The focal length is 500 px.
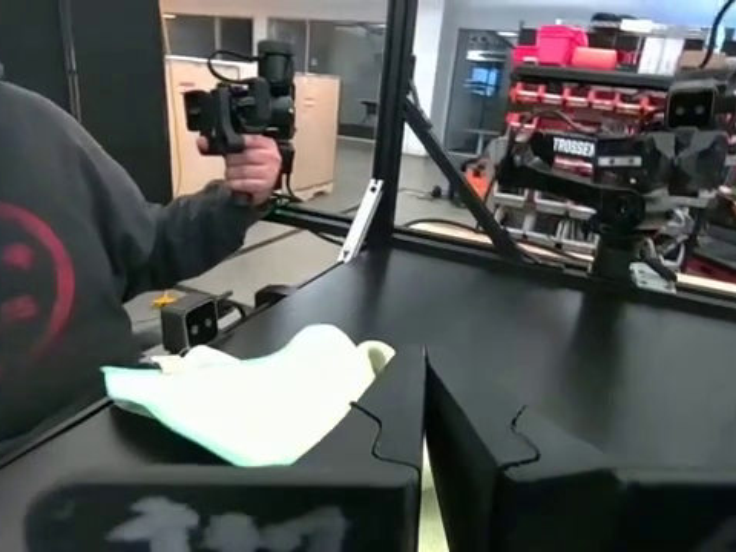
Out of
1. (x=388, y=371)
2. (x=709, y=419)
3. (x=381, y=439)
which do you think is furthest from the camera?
(x=709, y=419)

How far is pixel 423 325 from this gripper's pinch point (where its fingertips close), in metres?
0.442

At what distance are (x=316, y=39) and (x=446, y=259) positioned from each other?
3.929 metres

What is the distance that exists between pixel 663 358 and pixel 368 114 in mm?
3827

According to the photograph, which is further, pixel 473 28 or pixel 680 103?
pixel 473 28

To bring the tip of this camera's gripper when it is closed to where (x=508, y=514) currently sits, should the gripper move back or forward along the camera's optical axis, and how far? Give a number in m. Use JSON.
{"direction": "back", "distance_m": 0.053}

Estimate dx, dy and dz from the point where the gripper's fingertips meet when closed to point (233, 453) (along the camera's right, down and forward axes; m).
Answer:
(-0.096, 0.092, 0.202)

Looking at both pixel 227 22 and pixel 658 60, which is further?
pixel 227 22

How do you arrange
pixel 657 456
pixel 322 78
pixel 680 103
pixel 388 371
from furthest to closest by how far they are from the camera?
pixel 322 78
pixel 680 103
pixel 657 456
pixel 388 371

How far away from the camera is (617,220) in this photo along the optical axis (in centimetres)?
67.0

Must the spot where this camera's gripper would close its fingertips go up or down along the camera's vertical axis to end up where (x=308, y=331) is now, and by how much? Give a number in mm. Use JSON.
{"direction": "down", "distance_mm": 31}

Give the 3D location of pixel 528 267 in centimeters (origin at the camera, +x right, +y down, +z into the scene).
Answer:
(23.5, -1.2, 72.6)

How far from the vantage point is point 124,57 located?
222.1cm

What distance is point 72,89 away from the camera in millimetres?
2065

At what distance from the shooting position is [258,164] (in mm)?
584

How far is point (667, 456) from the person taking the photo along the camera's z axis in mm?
377

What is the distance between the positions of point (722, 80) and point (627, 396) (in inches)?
14.12

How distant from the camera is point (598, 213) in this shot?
0.690 m

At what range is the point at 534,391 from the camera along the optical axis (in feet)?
1.454

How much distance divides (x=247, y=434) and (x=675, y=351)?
467 mm

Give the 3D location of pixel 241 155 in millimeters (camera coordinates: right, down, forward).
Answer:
(-146, -139, 574)

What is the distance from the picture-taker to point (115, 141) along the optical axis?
7.489 feet

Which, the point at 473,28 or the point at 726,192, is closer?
the point at 726,192

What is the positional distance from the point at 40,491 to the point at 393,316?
0.358 meters

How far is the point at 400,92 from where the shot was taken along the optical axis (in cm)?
72.3

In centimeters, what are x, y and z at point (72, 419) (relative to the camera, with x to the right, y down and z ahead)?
(-21.5, 10.4, 35.9)

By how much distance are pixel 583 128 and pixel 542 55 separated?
352 millimetres
